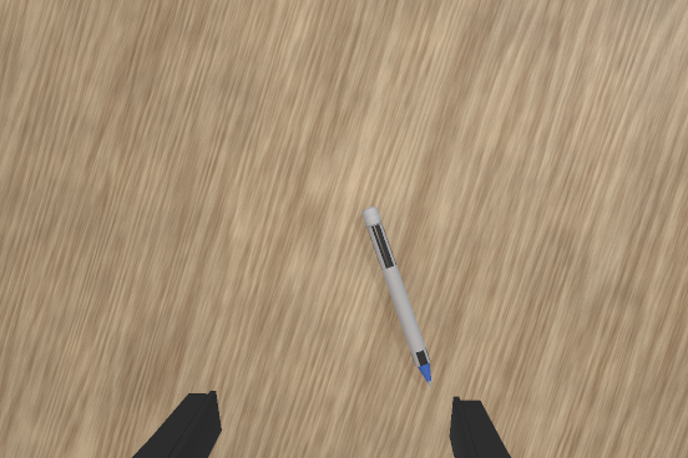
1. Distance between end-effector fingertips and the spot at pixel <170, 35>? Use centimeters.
24.3
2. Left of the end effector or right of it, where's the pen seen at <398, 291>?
right
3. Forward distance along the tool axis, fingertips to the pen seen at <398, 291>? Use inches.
4.4
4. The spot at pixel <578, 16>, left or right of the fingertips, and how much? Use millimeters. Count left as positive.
-120
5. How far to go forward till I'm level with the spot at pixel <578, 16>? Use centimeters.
16.5
